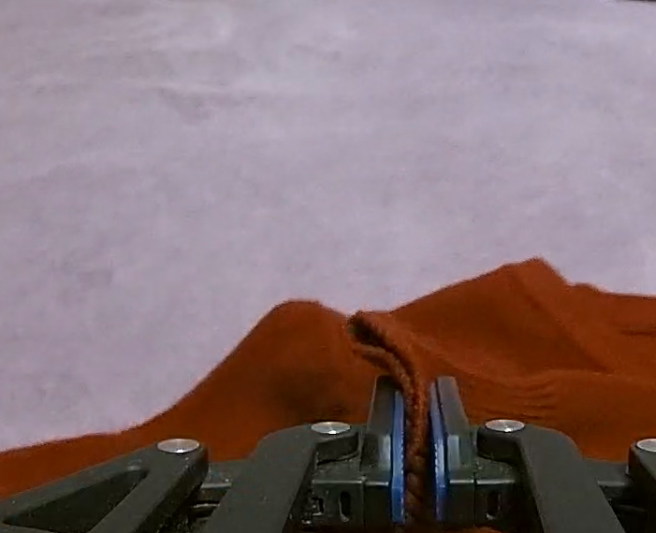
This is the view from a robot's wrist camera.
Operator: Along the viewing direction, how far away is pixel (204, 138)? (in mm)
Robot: about 405 millimeters
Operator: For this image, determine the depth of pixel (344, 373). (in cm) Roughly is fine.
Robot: about 23 centimeters
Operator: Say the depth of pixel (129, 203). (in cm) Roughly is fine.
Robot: about 36 centimeters
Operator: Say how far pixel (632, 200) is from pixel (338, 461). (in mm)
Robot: about 300 millimeters
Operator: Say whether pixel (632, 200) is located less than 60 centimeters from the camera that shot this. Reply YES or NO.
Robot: YES
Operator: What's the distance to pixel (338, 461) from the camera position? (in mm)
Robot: about 109 millimeters
